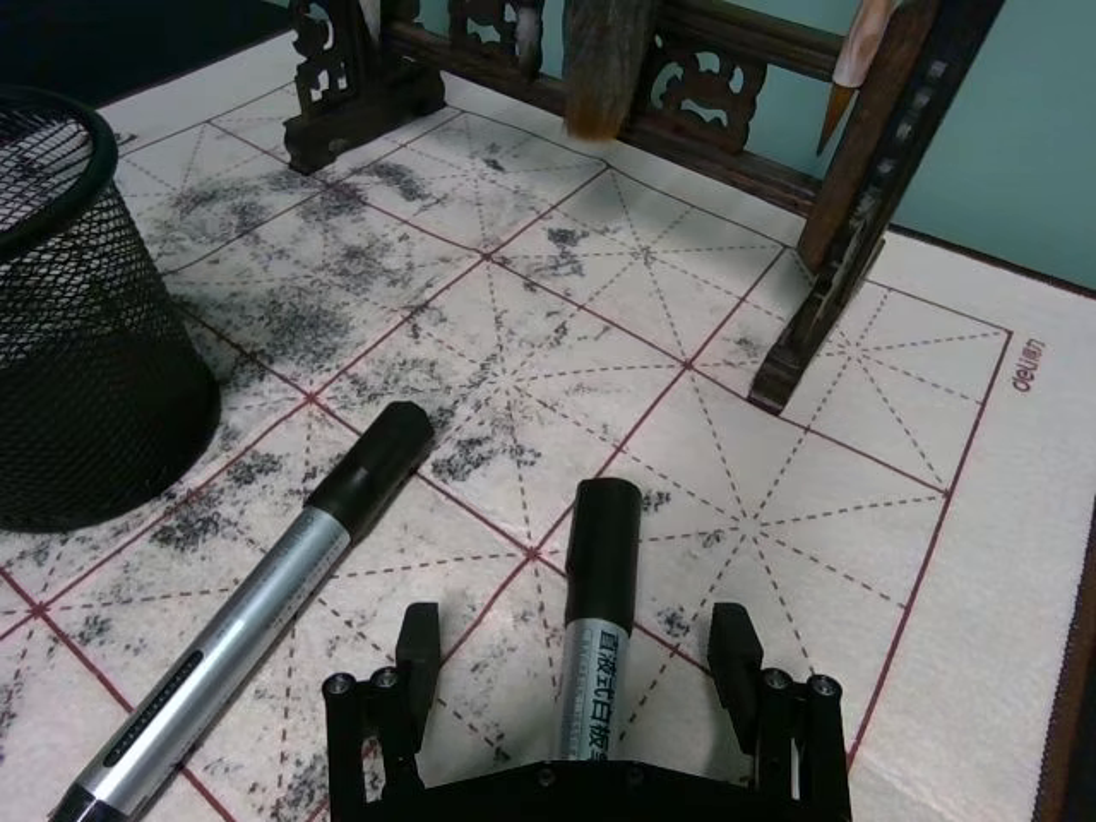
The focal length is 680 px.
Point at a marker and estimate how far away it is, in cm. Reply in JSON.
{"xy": [127, 771], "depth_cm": 15.4}
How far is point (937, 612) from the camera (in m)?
0.20
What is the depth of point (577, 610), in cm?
18.2
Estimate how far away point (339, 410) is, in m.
0.24
